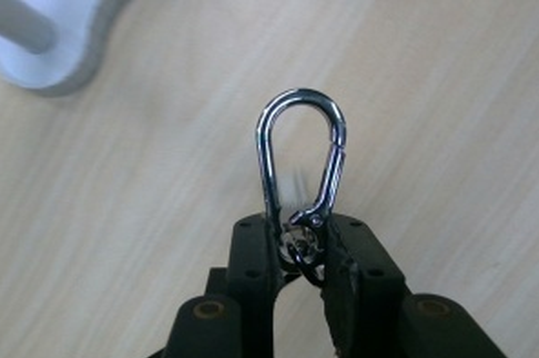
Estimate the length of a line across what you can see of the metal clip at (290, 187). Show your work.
Physical span ≈ 2.2 cm
Edges: (263, 187), (337, 187)
Span in the image = 337 - 263 = 74 px
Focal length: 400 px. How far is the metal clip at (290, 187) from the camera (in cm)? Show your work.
Distance = focal length · physical span / span in the image = 400 · 2.2 / 74 = 11.9 cm
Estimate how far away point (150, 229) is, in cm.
22.4
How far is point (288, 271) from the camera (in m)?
0.118
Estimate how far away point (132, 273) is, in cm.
22.7
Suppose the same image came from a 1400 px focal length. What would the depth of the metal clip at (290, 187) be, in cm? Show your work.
Distance = focal length · physical span / span in the image = 1400 · 2.2 / 74 = 41.6 cm
